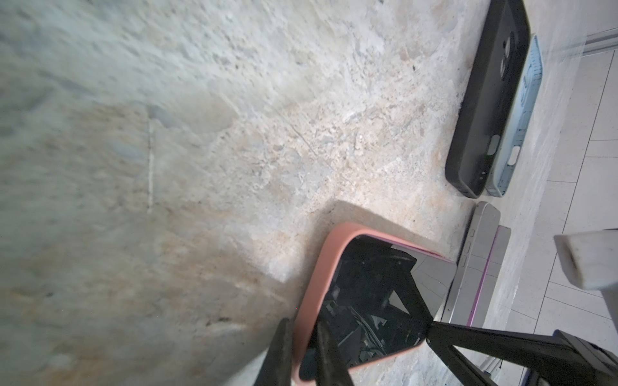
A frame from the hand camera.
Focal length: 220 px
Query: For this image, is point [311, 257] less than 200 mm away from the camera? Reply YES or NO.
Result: YES
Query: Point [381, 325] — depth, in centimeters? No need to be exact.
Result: 14 cm
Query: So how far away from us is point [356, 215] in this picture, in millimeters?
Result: 116 mm
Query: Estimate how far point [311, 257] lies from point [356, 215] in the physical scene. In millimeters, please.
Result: 34 mm
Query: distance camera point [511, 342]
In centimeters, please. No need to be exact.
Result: 16 cm
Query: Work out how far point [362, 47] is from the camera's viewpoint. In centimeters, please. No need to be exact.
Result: 10 cm
